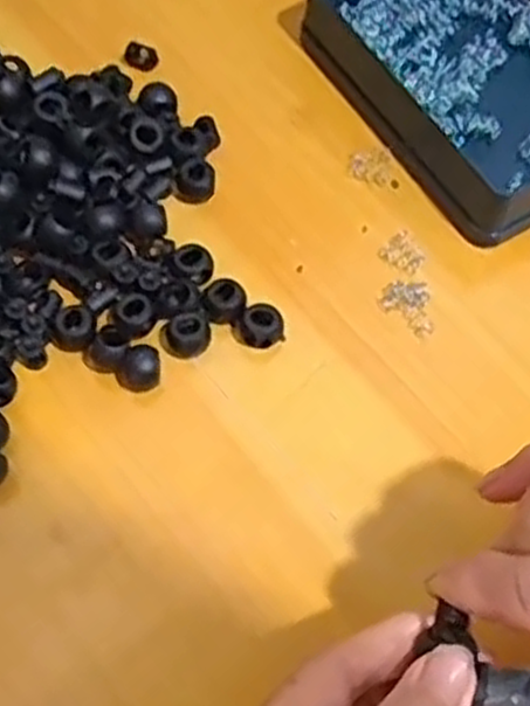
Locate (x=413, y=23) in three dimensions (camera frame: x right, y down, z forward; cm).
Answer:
(7.0, -15.2, 44.8)

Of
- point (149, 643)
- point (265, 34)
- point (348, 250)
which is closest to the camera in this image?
point (149, 643)

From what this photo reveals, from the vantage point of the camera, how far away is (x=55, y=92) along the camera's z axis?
404 millimetres

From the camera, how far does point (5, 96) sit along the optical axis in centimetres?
40.9

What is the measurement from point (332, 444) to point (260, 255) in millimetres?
92

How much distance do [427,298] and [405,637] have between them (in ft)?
0.53

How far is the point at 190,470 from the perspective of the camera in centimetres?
34.4

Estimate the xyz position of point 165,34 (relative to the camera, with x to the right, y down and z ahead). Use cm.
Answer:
(-4.7, -14.9, 45.5)

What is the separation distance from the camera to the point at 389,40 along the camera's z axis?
1.454ft

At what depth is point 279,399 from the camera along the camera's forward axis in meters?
0.36

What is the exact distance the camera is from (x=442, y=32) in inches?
17.70

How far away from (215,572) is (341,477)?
0.06 meters

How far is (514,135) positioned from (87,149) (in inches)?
7.43

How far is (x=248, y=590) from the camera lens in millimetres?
319

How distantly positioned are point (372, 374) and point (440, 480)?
5.2 centimetres

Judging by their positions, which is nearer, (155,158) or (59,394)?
(59,394)

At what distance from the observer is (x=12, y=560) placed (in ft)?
1.06

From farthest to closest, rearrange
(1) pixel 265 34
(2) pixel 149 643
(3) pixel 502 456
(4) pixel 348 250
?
(1) pixel 265 34 → (4) pixel 348 250 → (3) pixel 502 456 → (2) pixel 149 643

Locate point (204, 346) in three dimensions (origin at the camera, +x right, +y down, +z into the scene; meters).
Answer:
(-0.024, -0.002, 0.364)

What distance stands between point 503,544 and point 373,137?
23.0 centimetres

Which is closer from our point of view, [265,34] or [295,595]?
[295,595]

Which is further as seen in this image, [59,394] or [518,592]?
[59,394]

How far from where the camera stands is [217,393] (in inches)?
14.22
